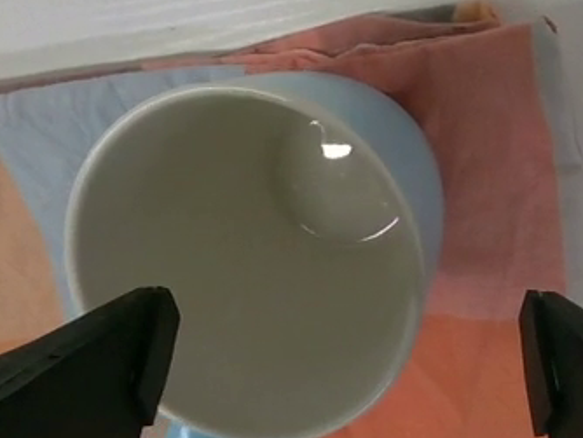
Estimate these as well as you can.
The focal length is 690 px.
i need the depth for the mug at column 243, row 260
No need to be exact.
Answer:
About 0.21 m from the camera.
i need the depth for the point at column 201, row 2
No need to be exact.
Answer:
About 0.24 m from the camera.
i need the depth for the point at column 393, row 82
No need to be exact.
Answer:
About 0.21 m from the camera.
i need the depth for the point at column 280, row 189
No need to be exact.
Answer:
About 0.24 m from the camera.
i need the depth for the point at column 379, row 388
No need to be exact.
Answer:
About 0.14 m from the camera.
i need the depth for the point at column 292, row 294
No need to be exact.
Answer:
About 0.21 m from the camera.
